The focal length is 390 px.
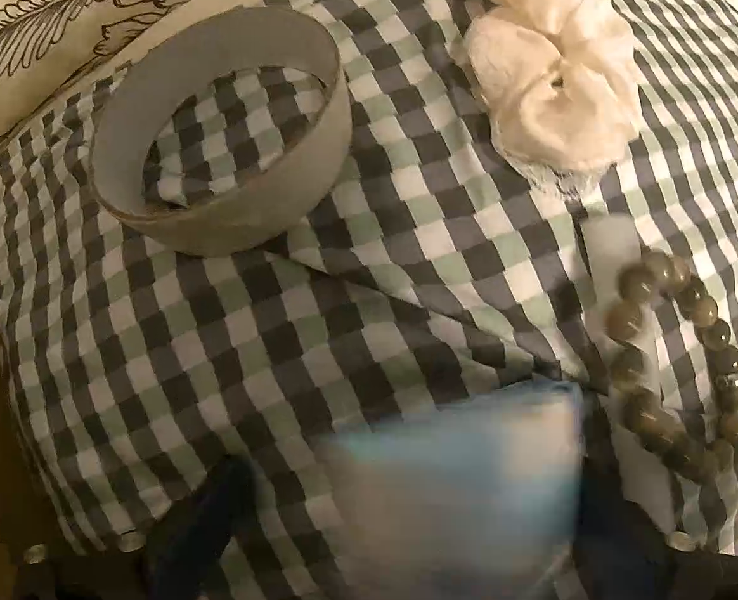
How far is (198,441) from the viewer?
93 millimetres

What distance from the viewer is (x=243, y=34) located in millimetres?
116

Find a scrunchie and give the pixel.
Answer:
(554, 87)

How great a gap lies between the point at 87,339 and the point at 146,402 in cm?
3.0

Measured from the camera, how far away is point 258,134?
11.5 cm

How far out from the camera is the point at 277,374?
3.87 inches

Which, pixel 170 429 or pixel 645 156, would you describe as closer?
pixel 170 429

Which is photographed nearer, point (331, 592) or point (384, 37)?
point (331, 592)

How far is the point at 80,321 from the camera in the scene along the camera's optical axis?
9.8cm

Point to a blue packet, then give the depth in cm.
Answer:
(453, 487), 9.1 cm

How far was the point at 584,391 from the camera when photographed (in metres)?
0.108

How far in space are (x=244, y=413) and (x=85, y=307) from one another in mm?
64

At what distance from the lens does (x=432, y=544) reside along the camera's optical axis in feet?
0.289

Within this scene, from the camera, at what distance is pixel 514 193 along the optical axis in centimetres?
12.1

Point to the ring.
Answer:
(224, 132)

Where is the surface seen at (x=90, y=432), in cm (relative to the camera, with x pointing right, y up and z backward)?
(-8.6, -3.6, -9.1)

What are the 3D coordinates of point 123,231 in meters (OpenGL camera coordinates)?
(-0.079, 0.024, -0.106)

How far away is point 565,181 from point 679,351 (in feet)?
0.264
